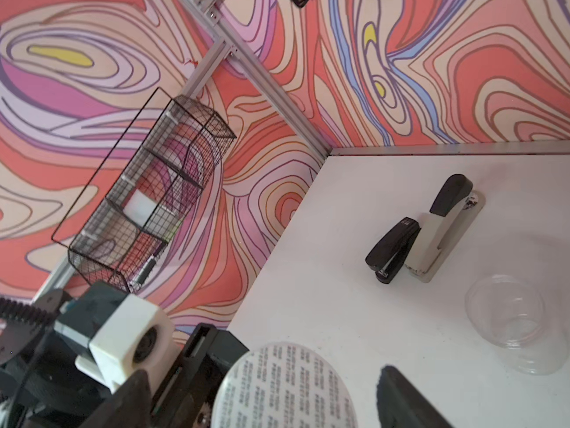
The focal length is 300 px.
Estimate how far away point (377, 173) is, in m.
0.644
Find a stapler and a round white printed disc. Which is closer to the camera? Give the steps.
Stapler: pixel (417, 246), depth ~ 44.2 cm
Round white printed disc: pixel (282, 416), depth ~ 10.3 cm
Comparison: 10.3 < 44.2
Closer: round white printed disc
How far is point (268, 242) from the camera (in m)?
0.835
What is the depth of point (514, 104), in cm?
43.6
